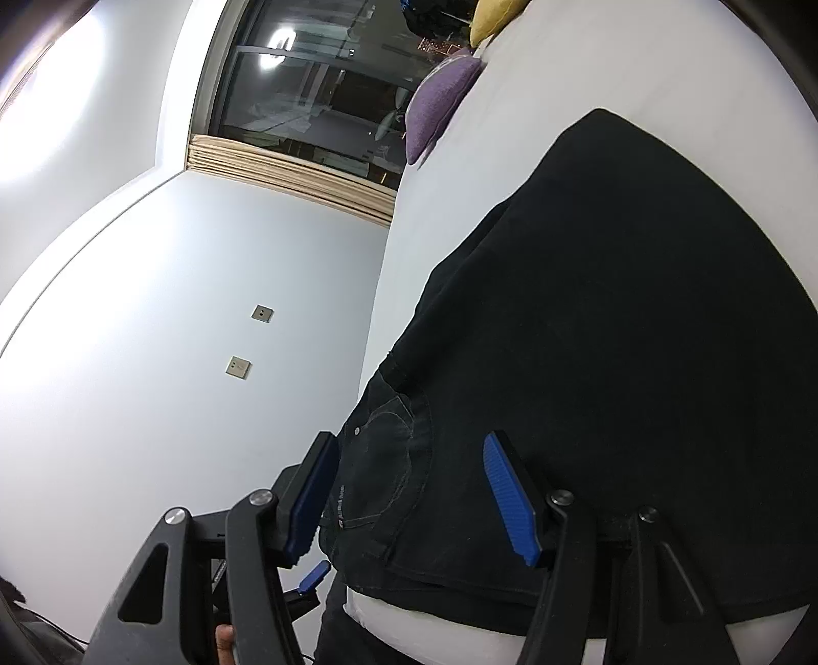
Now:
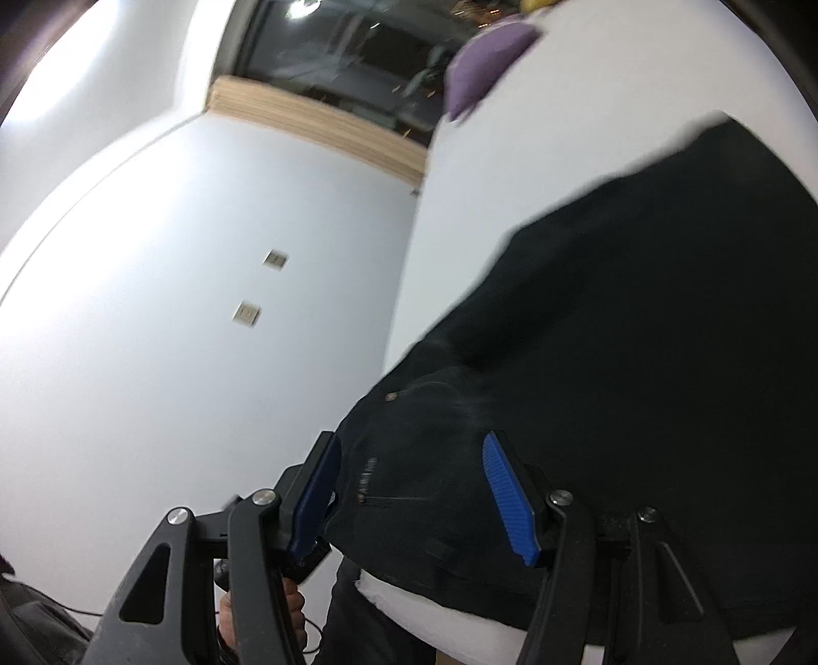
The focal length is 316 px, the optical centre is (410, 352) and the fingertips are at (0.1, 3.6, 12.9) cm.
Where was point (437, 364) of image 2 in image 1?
[385, 396]
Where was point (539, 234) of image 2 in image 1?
[449, 268]
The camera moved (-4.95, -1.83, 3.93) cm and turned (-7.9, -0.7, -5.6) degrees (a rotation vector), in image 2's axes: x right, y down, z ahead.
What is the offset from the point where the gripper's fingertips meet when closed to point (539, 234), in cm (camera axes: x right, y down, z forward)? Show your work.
Match in image 1: (449, 268)
Lens distortion: too large to triangulate
Depth ~ 20.3 cm
Right of the camera ~ 9.3 cm
Down from the camera ~ -8.5 cm
From the fingertips = (right, down, depth) - fingertips = (9.3, -8.5, 20.3) - (0.1, 3.6, 12.9) = (9.2, -12.1, 7.4) cm
Between the fingers? no
